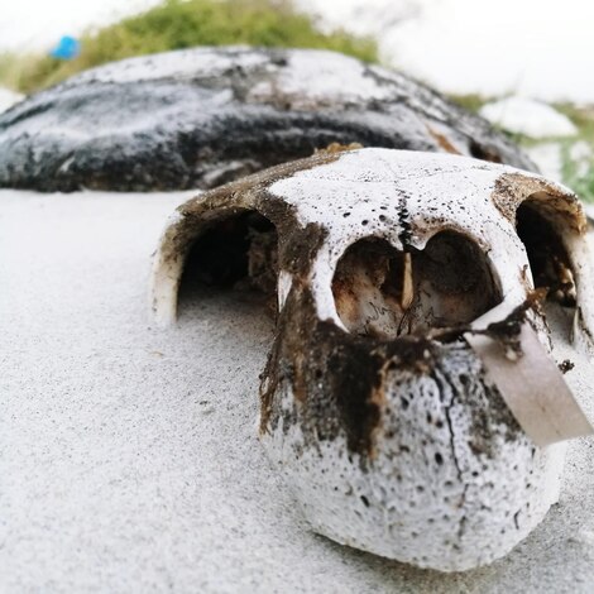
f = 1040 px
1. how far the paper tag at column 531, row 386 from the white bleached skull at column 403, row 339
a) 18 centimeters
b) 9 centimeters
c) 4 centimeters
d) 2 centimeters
c
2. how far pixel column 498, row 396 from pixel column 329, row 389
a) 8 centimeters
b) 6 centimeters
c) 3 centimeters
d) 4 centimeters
b
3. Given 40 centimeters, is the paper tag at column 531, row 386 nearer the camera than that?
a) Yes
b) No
a
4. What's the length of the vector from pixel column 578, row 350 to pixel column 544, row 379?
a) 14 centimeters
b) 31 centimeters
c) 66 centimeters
a
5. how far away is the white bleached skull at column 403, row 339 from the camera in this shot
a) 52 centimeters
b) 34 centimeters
b
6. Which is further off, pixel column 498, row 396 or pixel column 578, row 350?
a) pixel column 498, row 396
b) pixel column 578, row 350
b
